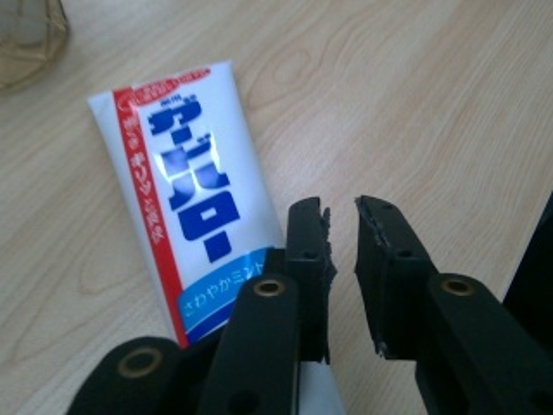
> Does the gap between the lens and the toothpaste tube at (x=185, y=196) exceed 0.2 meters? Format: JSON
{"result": false}
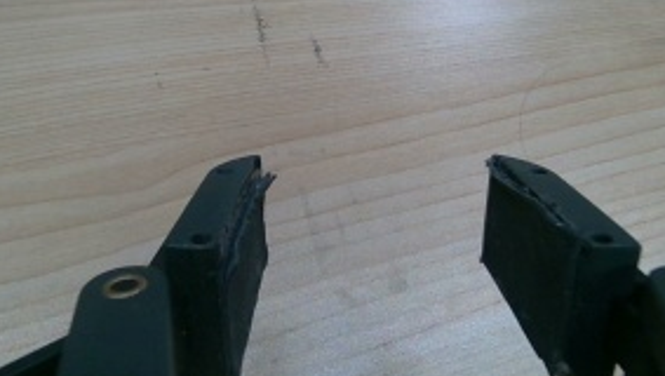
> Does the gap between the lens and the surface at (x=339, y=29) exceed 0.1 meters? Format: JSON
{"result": true}
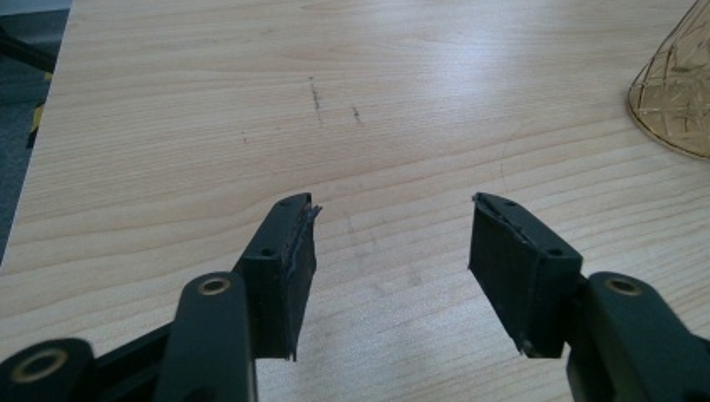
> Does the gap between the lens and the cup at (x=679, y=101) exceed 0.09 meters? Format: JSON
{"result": true}
